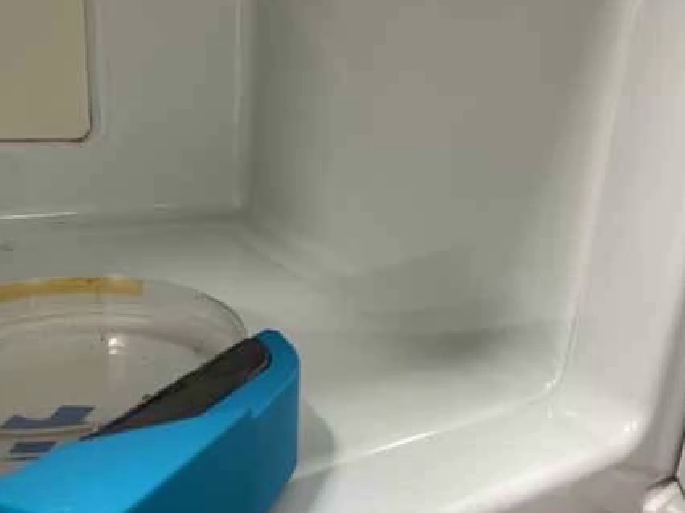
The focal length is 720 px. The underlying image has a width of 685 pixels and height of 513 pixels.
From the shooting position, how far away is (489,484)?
18.8 centimetres

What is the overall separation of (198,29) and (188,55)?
0.013m

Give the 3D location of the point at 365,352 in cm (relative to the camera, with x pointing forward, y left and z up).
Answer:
(26.6, -0.9, -3.6)

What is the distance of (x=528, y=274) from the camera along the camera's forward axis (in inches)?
9.36

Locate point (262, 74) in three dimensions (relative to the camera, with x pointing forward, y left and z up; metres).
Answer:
(0.368, 0.040, 0.091)

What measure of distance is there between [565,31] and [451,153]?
0.062 m

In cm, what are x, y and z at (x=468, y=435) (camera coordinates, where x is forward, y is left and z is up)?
(21.1, -3.7, -5.3)

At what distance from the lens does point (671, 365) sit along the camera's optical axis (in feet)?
0.663

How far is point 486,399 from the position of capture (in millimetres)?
231

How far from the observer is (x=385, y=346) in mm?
272

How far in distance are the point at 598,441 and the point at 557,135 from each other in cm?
9.2

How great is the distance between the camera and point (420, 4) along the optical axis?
269 millimetres

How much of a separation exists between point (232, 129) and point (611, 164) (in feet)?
0.732

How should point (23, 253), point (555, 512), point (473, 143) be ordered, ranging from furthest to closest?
point (23, 253)
point (473, 143)
point (555, 512)

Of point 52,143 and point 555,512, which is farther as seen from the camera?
point 52,143

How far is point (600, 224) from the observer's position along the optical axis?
211mm

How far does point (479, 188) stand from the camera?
253mm

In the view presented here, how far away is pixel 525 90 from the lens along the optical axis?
23.1 centimetres

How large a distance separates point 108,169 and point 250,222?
7.5cm

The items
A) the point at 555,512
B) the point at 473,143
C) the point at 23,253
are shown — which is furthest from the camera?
the point at 23,253

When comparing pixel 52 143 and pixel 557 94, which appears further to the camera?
pixel 52 143

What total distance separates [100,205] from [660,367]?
0.277m

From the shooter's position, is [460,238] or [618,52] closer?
[618,52]
